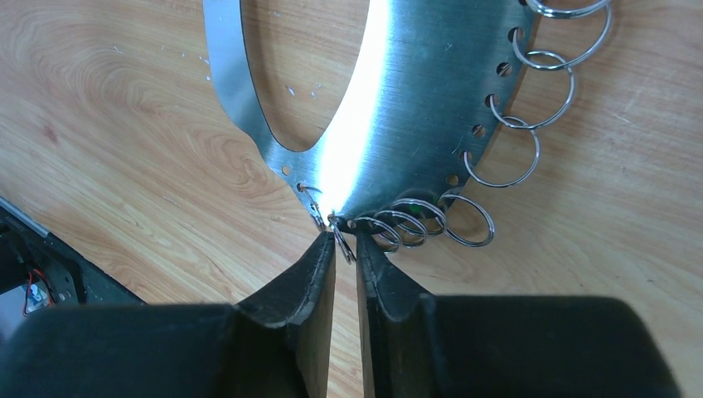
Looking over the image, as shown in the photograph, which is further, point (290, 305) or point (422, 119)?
point (422, 119)

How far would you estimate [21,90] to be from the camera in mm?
263

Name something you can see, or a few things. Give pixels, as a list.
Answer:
- small split ring (341, 240)

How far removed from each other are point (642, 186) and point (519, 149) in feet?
0.115

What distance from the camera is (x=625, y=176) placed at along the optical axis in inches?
4.07

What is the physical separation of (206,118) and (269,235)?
0.067 metres

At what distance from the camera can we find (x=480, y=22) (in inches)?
4.10

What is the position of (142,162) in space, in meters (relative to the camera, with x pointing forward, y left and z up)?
(0.220, 0.128, 0.022)

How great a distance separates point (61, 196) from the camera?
296mm

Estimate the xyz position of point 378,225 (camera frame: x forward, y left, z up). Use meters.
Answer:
(0.139, -0.012, -0.011)

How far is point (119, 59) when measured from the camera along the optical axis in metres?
0.195

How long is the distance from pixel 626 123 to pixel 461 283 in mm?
78

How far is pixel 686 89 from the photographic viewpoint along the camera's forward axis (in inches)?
3.57

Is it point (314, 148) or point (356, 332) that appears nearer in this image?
point (314, 148)

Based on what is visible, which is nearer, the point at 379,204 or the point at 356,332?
the point at 379,204

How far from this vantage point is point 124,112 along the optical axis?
8.29 inches

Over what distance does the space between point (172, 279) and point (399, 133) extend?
210 millimetres

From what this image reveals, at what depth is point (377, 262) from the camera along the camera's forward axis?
105 mm
